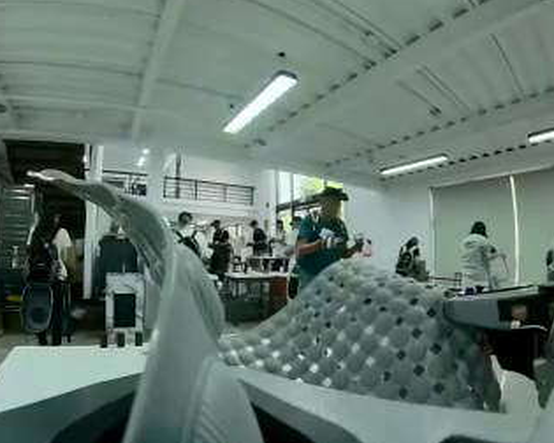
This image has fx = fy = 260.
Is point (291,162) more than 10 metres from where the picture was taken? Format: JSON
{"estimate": false}
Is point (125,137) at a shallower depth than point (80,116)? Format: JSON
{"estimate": false}
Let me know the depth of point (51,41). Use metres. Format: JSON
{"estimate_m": 1.37}
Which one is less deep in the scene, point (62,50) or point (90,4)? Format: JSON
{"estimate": "point (90,4)"}
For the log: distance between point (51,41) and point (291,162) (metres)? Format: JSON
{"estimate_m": 3.67}
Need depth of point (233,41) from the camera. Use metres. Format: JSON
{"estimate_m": 1.89}
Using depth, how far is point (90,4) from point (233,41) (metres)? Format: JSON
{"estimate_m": 1.09}
